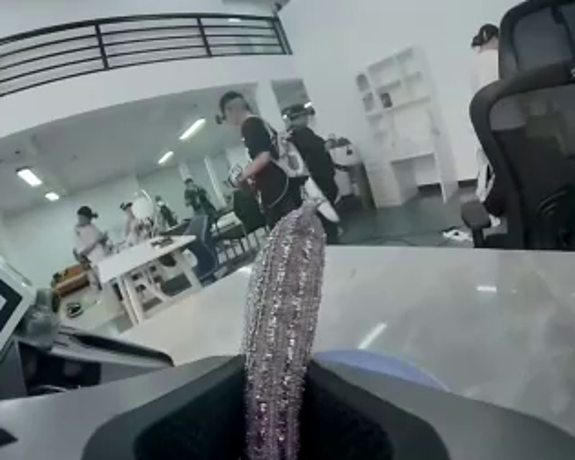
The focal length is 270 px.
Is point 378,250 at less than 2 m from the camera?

Yep.

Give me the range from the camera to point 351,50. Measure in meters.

The camera is separated from point 351,50 by 3.42 m.

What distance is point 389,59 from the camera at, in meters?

Point 389,59 is at a depth of 3.11 m.

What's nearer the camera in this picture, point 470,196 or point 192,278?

Point 470,196 and point 192,278 differ in depth, and the closer of them is point 192,278.

